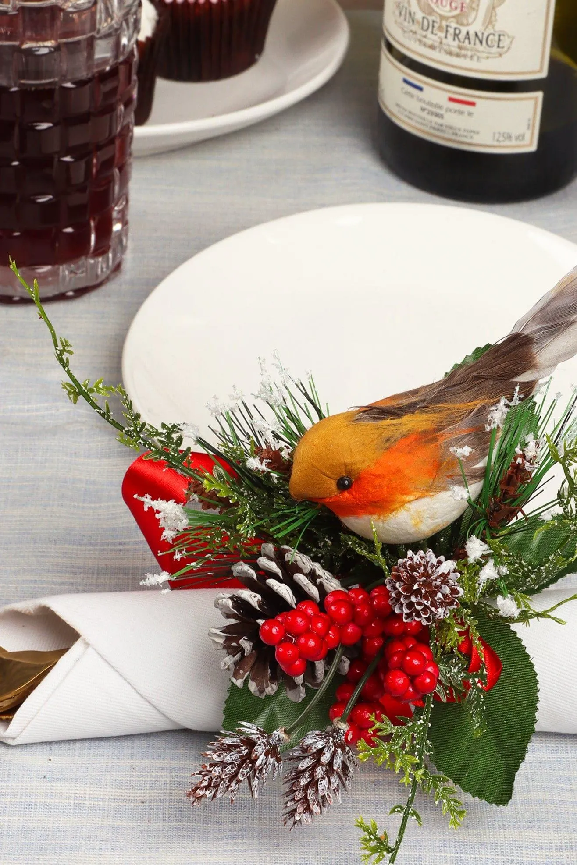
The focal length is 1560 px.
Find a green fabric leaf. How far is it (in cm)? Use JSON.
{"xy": [502, 723], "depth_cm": 46.2}
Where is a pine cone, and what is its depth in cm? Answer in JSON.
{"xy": [266, 604], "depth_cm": 44.9}
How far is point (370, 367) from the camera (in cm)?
65.1
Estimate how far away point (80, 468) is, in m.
0.62
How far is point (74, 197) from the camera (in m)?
0.67
